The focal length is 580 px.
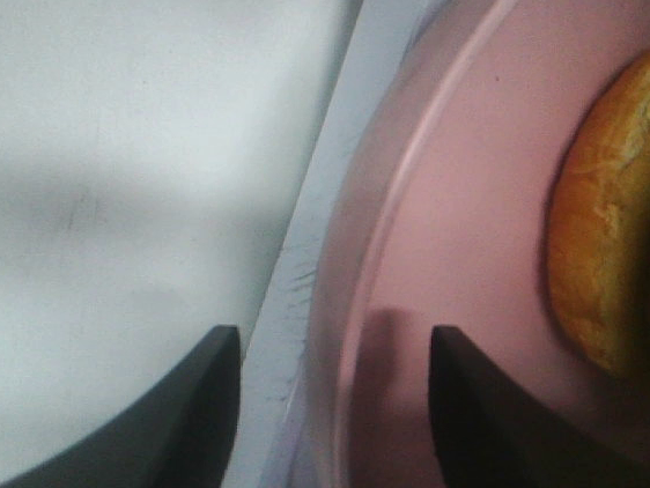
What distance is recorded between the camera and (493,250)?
6.75 inches

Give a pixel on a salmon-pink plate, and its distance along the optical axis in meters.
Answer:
(465, 192), 0.160 meters

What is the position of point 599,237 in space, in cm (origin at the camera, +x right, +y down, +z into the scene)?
(7.9, -0.2, 16.6)

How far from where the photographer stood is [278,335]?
6.43 inches

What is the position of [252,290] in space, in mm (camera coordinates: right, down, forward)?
(-24, 16, 197)

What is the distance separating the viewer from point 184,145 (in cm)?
17.2

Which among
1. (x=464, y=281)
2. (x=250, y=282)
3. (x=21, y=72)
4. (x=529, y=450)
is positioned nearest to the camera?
(x=529, y=450)

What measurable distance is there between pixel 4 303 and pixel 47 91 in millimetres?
58

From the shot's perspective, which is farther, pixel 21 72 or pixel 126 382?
pixel 126 382

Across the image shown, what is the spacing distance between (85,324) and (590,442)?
141mm

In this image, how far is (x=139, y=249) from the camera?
0.571ft

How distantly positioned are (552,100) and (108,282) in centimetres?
14.0

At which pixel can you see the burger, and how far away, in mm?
[615,216], 164 mm

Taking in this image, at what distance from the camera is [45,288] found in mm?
164

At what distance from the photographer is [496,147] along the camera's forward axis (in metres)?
0.161

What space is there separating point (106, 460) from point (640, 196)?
0.153 m

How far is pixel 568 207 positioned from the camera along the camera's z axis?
17.3 cm

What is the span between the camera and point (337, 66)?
0.188 metres

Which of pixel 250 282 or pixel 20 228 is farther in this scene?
pixel 250 282
